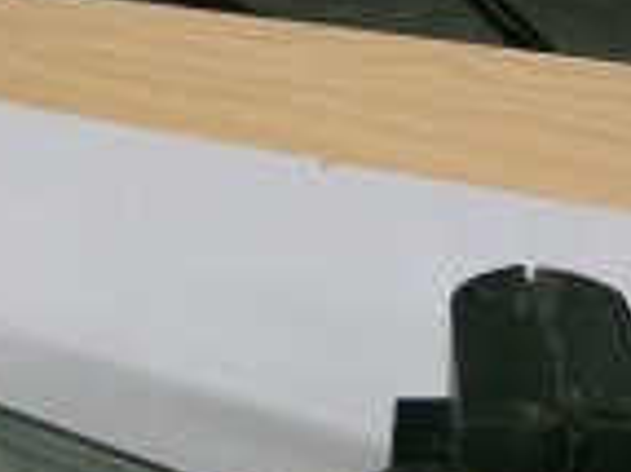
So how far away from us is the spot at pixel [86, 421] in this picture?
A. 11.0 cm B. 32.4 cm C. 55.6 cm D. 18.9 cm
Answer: B.
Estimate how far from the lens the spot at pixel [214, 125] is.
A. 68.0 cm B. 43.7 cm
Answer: B.
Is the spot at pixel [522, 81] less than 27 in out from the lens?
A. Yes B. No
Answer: A.
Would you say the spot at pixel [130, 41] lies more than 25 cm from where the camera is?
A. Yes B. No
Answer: A.
